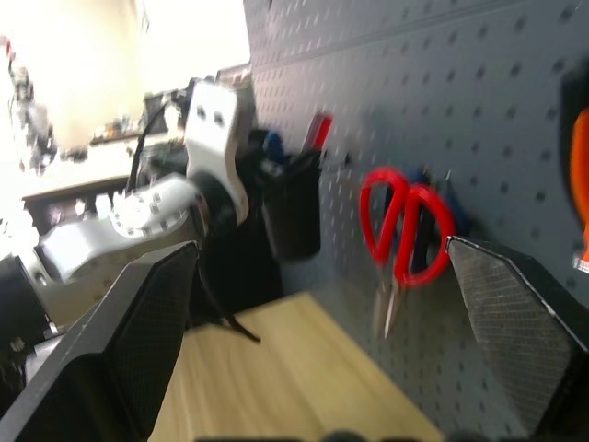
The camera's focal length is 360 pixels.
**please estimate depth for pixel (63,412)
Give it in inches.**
2.2 inches.

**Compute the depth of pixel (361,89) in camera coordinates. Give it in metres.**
0.359 metres.

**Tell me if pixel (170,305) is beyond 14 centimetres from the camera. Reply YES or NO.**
NO

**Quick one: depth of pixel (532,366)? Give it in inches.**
The camera is 2.7 inches from pixel (532,366).

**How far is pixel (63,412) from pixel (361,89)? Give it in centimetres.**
Close to 35.9 centimetres.

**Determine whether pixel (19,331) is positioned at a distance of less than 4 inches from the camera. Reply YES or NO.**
NO

